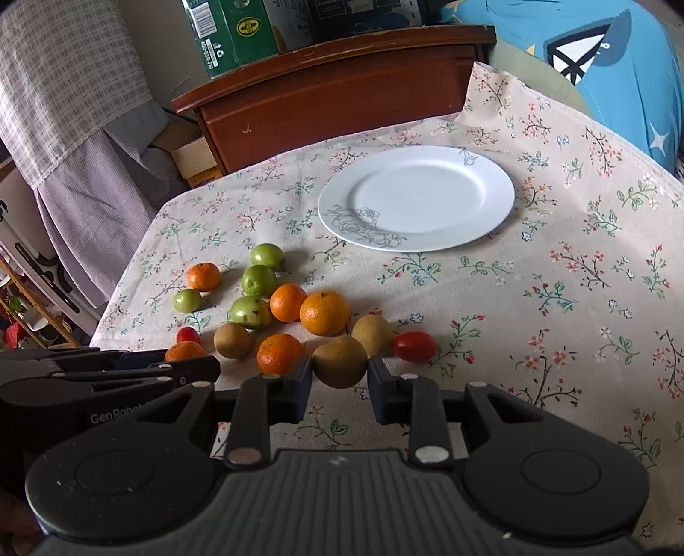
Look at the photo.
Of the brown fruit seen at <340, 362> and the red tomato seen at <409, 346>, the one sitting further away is the red tomato.
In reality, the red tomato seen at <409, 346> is 19 millimeters wide.
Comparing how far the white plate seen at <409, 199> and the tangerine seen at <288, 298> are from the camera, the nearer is the tangerine.
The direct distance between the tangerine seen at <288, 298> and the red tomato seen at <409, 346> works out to 95 millimeters.
